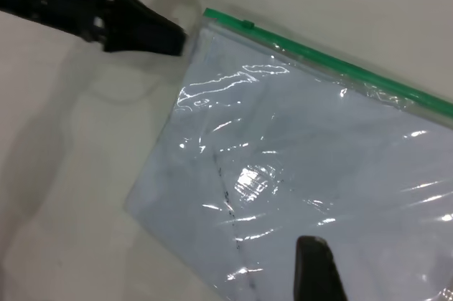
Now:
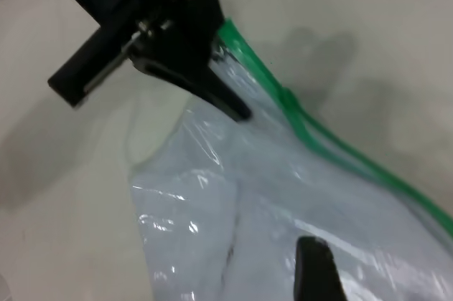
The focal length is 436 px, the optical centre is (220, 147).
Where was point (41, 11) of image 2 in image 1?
[7, 78]
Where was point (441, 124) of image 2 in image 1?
[352, 35]
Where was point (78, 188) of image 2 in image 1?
[95, 200]
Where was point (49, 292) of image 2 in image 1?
[102, 289]
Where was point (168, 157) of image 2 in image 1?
[162, 143]
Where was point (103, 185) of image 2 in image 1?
[115, 188]
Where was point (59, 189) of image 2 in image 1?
[78, 208]
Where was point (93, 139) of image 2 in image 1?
[93, 157]
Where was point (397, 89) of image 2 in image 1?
[314, 24]
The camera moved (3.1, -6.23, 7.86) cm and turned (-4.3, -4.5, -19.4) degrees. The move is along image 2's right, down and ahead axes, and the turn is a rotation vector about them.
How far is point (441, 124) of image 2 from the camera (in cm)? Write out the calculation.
Same point in image 1: (352, 35)
Lens distortion: small
Corrected for the turn = (352, 35) rotated by (4.3, 4.5, 19.4) degrees = (430, 55)
Shift in y = 55 - 124 = -69 px
Pixels from centre = 55 - 147 = -92 px
Depth = (focal length × move down - pixels from centre × move ahead) / shift = (436 × (-6.23) - (-92) × 7.86) / (-69) = (-2716.28 - (-723.12)) / (-69) = -1993.16 / (-69) = 28.9 cm
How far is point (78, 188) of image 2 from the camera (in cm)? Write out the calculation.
Same point in image 1: (95, 200)
Lens distortion: small
Corrected for the turn = (95, 200) rotated by (4.3, 4.5, 19.4) degrees = (126, 129)
Shift in y = 129 - 188 = -59 px
Pixels from centre = 129 - 147 = -18 px
Depth = (focal length × move down - pixels from centre × move ahead) / shift = (436 × (-6.23) - (-18) × 7.86) / (-59) = (-2716.28 - (-141.48)) / (-59) = -2574.8 / (-59) = 43.6 cm
